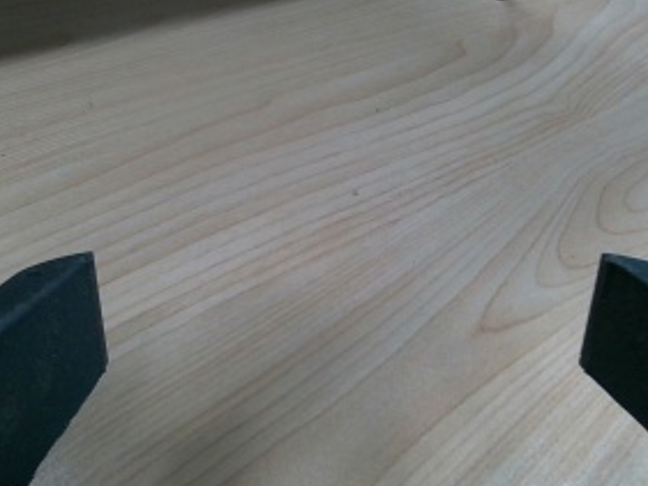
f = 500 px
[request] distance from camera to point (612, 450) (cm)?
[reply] 13.1 centimetres
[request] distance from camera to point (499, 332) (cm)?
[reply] 14.9 centimetres
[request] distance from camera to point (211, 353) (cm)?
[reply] 12.9 centimetres
